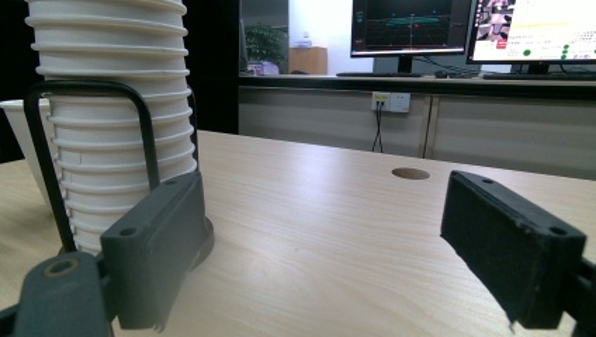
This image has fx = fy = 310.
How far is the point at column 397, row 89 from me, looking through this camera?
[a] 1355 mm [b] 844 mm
a
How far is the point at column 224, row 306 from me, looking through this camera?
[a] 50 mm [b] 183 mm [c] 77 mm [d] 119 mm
b
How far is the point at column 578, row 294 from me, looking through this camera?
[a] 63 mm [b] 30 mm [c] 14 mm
a
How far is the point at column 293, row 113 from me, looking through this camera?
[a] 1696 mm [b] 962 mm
a
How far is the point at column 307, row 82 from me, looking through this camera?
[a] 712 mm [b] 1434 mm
b
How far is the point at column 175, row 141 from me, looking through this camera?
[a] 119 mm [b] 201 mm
b
